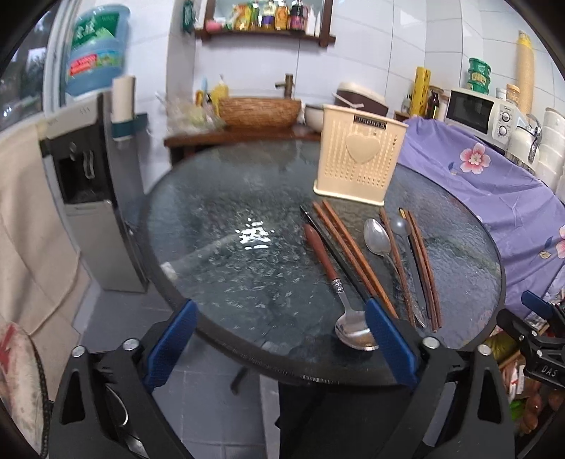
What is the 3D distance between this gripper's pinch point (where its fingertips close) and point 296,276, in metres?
0.09

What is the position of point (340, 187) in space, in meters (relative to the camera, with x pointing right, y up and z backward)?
(0.101, 0.087, -0.360)

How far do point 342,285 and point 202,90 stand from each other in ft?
4.05

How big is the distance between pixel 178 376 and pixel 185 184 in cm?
74.3

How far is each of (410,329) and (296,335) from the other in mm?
110

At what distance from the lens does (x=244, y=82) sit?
97.9 centimetres

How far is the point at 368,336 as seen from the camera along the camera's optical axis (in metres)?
0.15

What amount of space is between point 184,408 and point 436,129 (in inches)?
66.51

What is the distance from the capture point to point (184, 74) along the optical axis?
0.77 meters

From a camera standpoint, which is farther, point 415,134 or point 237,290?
point 415,134

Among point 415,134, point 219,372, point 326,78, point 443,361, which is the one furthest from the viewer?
point 326,78

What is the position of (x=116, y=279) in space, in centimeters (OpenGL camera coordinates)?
(-83.1, -20.8, -83.8)

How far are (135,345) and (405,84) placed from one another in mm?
1685

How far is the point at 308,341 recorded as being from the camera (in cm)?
16.2

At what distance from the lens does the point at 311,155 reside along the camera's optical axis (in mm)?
579

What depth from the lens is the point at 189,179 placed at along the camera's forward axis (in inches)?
15.69

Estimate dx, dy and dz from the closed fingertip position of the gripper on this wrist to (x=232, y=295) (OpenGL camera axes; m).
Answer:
(-0.046, -0.019, -0.064)

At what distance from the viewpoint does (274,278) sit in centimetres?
21.6

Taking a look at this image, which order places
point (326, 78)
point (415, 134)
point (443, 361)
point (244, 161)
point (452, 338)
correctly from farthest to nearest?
point (326, 78) > point (415, 134) > point (244, 161) > point (452, 338) > point (443, 361)

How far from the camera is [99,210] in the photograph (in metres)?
0.62

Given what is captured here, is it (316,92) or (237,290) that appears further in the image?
(316,92)

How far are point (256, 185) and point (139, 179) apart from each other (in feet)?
2.59

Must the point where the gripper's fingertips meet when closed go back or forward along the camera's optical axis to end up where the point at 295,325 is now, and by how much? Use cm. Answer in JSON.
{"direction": "forward", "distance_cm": 4.4}

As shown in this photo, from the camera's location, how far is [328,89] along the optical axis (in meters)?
1.05

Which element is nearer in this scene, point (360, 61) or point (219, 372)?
point (219, 372)

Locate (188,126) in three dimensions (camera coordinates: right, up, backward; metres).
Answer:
(-0.393, 0.466, -0.762)

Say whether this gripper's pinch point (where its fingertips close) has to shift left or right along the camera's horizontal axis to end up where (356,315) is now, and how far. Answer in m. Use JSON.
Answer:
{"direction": "right", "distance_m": 0.066}
